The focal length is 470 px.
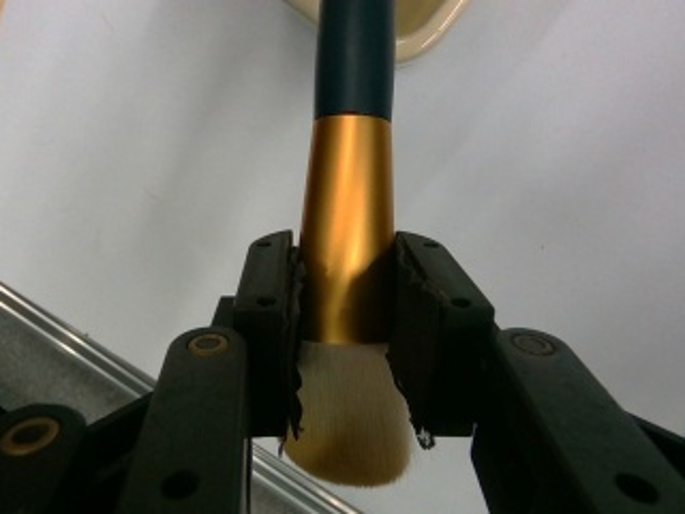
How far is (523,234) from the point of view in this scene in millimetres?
265

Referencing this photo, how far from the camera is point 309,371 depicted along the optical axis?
96 mm

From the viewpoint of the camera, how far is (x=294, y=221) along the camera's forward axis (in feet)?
0.90

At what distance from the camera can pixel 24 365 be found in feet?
3.61

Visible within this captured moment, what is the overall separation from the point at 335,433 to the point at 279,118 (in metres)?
0.20

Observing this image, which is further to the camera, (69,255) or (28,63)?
(69,255)

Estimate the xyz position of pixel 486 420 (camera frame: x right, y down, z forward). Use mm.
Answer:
(23, 26, 76)

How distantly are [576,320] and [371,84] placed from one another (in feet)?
0.76

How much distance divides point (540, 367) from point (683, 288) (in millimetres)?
253

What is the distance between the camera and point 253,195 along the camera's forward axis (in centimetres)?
26.9

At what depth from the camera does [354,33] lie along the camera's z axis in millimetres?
99

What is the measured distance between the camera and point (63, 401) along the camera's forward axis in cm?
112.6

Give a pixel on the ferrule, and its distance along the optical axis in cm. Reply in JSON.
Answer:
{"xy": [345, 247], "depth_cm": 9.8}

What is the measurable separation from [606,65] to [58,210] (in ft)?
1.04

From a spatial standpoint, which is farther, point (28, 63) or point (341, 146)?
point (28, 63)

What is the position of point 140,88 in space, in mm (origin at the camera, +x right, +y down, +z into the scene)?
(-114, -95, 252)

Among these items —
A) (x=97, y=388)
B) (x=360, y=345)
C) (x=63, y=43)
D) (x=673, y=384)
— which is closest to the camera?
(x=360, y=345)

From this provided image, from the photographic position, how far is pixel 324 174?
0.10m
